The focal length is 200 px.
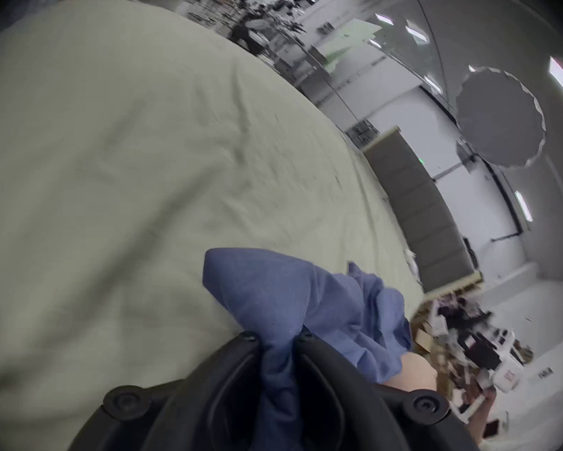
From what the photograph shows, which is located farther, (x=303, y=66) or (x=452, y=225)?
(x=303, y=66)

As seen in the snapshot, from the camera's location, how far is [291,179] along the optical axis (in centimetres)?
30.8

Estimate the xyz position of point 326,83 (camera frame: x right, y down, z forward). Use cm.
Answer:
(87.6, -279.2, 324.1)

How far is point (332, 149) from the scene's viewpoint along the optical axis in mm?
661

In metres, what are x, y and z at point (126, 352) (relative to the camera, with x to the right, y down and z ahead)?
(-0.088, 0.070, 0.075)

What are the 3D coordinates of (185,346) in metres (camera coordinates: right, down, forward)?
(-0.061, 0.075, 0.101)

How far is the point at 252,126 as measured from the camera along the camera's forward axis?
30.9 cm

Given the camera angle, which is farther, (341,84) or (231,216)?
(341,84)

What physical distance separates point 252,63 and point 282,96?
0.23 m

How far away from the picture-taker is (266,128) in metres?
0.34

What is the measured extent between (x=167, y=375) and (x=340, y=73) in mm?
4340

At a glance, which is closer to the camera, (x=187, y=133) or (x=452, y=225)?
(x=187, y=133)

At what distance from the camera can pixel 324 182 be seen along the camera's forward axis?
0.42 m

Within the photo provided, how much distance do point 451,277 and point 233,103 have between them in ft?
4.44

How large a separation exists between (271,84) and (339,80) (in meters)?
3.47

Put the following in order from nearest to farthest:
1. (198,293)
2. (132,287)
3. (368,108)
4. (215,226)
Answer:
1. (132,287)
2. (198,293)
3. (215,226)
4. (368,108)

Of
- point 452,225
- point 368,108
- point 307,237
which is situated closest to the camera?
point 307,237

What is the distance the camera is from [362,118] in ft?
8.52

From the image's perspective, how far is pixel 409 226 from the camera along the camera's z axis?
1131mm

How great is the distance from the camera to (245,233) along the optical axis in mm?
187

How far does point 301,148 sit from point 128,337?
433 mm

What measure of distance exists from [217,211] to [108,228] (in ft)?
0.31

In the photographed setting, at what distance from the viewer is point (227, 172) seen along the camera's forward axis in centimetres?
21.0
